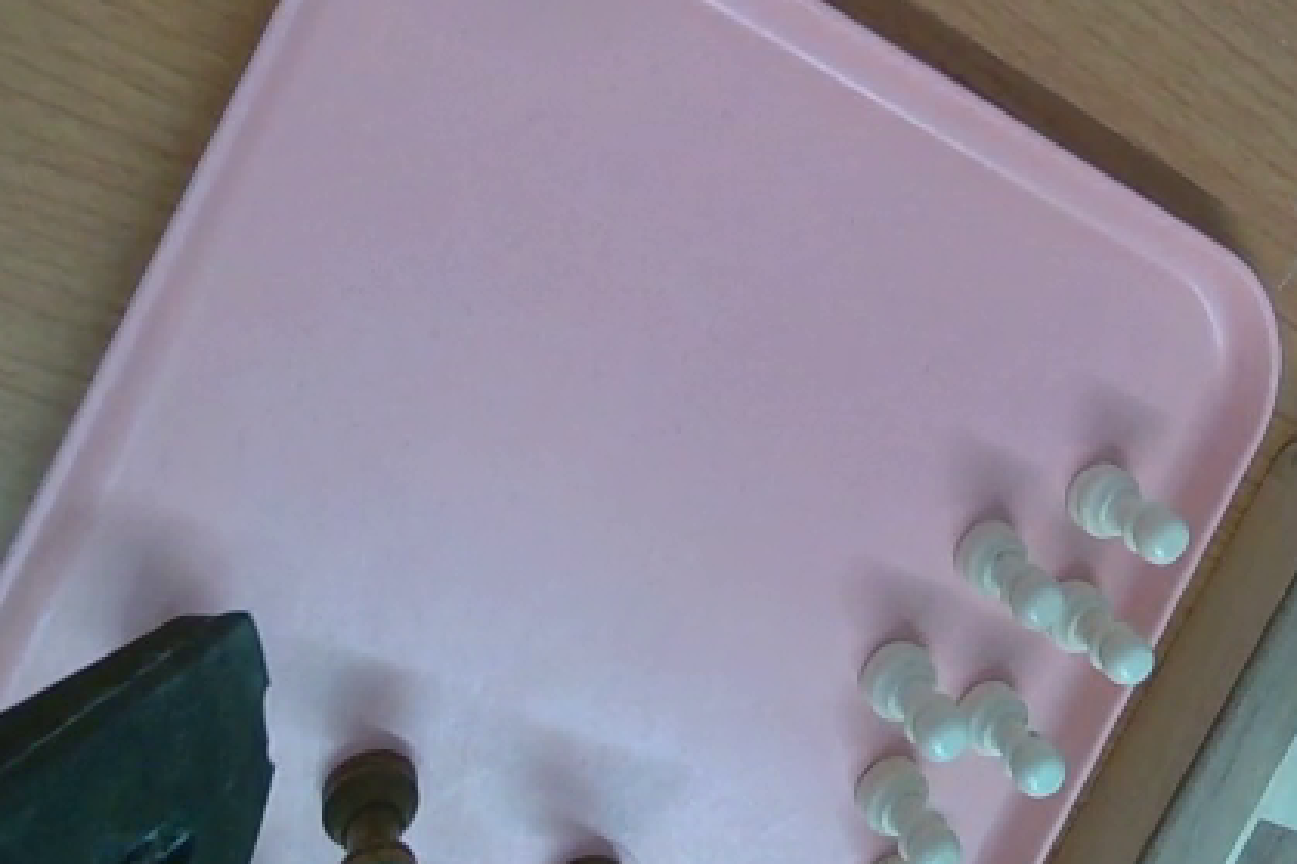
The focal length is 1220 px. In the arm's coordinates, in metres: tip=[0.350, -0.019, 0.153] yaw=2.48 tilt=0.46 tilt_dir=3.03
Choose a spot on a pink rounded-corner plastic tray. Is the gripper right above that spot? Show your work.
Pink rounded-corner plastic tray: at (598, 326)
Where the gripper would land: (532, 309)
Error right in the picture: about 0.011 m
Error up in the picture: about -0.004 m
Picture right, in the arm's axes = (cos(yaw), sin(yaw)) = (cos(2.48), sin(2.48)) = (-0.789, 0.614)
Picture up, in the arm's axes = (-sin(yaw), cos(yaw)) = (-0.614, -0.789)
Move = error right * picture right + error up * picture up = 0.011 * (-0.789, 0.614) + (-0.004) * (-0.614, -0.789) = (-0.006, 0.010) m
Target = tip + move = (0.350, -0.019) + (-0.006, 0.010) = (0.344, -0.009) m
Length of the move = sqrt((-0.006)^2 + 0.010^2) = 0.012 m
Lined up (within 0.02 m)? 0.012 < 0.02, so yes
